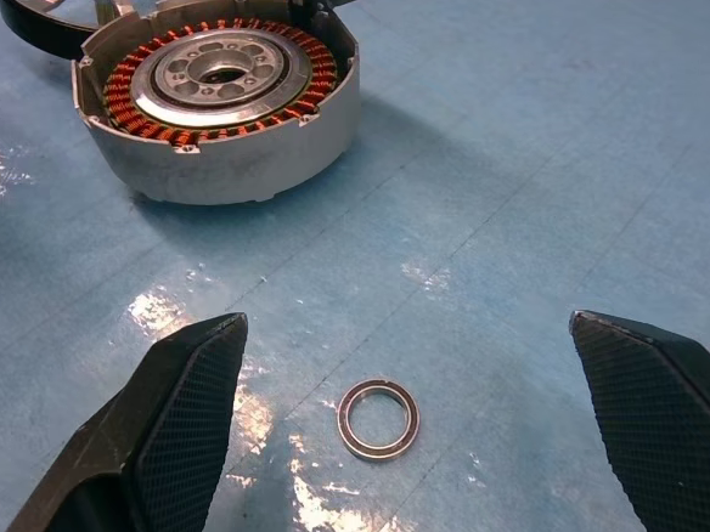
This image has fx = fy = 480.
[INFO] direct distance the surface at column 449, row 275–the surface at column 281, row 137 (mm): 66
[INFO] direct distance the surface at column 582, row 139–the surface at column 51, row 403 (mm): 201
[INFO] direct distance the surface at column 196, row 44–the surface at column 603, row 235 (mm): 160
